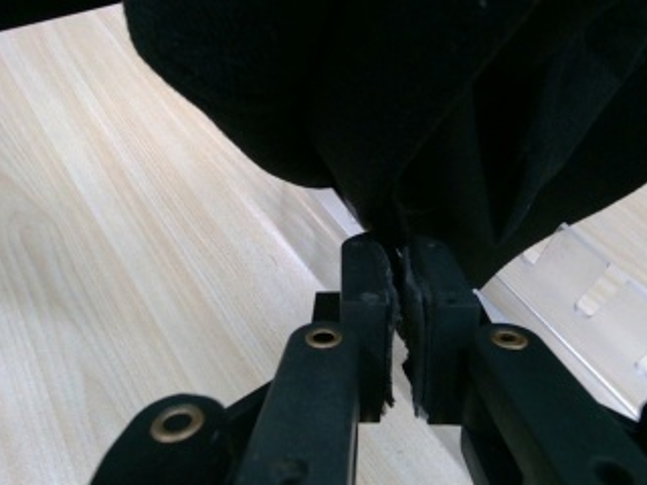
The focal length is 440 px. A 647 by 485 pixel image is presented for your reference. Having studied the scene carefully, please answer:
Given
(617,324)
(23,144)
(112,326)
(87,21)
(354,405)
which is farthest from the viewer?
(87,21)

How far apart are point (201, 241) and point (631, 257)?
0.282m

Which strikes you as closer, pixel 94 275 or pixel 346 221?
pixel 94 275

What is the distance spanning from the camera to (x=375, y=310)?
78 millimetres

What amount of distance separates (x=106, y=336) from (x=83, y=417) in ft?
0.131

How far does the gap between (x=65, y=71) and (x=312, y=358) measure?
0.372 m

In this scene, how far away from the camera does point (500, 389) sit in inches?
2.39

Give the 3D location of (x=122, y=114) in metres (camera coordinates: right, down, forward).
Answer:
(-0.145, -0.093, 0.327)

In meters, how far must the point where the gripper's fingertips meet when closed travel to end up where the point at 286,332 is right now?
0.142

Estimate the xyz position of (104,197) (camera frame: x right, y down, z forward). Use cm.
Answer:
(-13.7, -2.9, 28.5)

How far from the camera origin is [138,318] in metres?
0.242

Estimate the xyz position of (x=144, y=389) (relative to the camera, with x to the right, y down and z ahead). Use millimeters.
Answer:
(-87, 72, 222)

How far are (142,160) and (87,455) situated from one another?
7.15 inches

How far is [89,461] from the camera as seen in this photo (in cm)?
20.3

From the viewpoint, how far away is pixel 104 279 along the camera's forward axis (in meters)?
0.254

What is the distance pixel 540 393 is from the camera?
58 mm

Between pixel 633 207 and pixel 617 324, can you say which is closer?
pixel 617 324

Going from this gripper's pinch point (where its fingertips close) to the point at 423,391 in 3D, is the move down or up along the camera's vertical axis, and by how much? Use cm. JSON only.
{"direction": "down", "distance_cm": 2.1}

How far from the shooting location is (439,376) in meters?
0.079

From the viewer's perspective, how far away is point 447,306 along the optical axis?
0.248 ft

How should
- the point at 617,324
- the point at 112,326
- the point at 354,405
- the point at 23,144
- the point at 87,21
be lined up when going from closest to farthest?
the point at 354,405 < the point at 617,324 < the point at 112,326 < the point at 23,144 < the point at 87,21

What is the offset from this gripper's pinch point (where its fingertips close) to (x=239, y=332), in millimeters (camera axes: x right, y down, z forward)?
(-61, 42, 129)

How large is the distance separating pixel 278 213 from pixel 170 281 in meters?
0.077

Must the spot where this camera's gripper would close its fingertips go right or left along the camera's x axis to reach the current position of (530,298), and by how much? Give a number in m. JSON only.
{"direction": "right", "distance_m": 0.105}

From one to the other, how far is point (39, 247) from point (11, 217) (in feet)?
0.101

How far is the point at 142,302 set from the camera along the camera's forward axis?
0.811 feet
